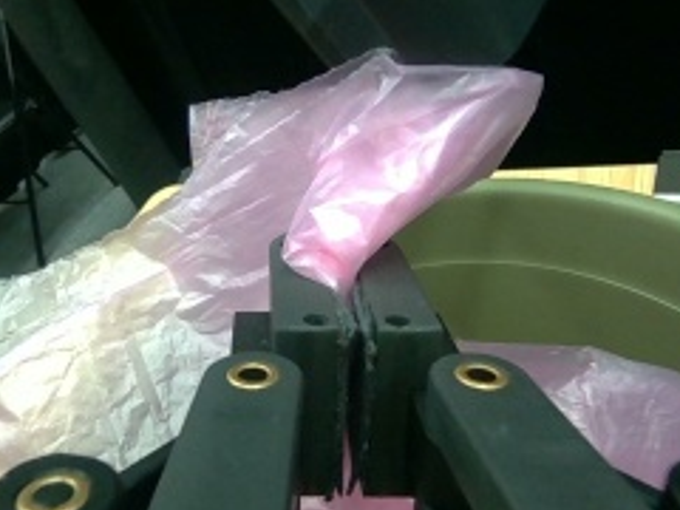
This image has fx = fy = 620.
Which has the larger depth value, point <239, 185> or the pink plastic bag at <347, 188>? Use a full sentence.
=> Checking point <239, 185> against the pink plastic bag at <347, 188>, the farther from the camera turns out to be point <239, 185>.
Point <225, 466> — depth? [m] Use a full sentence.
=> In camera coordinates, point <225, 466> has a depth of 0.059 m.
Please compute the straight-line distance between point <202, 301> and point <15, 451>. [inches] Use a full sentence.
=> The distance separating point <202, 301> and point <15, 451> is roughly 1.8 in.
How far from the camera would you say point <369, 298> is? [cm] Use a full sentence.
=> In this image, the depth of point <369, 298> is roughly 9.2 cm.
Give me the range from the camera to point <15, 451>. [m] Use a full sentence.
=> Point <15, 451> is at a depth of 0.112 m.
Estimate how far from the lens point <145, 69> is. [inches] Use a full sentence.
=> Looking through the camera, point <145, 69> is about 57.2 in away.
